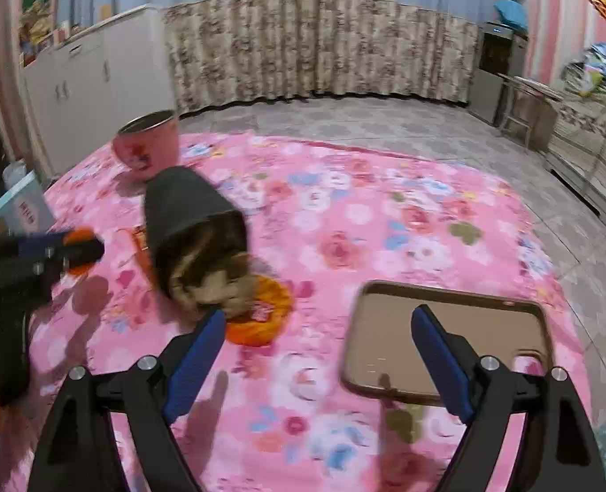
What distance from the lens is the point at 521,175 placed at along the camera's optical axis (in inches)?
49.73

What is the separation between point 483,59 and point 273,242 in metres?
2.892

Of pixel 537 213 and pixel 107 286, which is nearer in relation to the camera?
pixel 107 286

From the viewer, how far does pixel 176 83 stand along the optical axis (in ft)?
5.384

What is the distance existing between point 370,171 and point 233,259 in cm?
19.2

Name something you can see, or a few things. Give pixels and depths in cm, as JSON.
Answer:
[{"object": "flat brown tray", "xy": [392, 333], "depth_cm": 15.5}, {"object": "orange wrapper", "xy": [259, 318], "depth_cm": 16.7}]

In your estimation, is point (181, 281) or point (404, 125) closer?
point (181, 281)

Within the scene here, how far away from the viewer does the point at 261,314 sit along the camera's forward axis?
16.9cm

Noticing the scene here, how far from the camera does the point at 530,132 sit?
158.3 cm

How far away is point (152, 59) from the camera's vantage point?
3.562 feet

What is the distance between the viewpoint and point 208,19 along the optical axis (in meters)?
1.394

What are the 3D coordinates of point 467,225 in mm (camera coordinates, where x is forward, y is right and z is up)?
(218, 151, 17)

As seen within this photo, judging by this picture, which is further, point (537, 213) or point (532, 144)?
point (532, 144)

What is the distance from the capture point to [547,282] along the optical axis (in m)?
0.166

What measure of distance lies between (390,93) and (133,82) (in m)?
2.171

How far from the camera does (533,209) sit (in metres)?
1.015

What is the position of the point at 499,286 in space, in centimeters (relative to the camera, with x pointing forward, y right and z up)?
(16.8, 15.0, -3.4)

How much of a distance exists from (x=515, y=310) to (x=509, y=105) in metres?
2.576
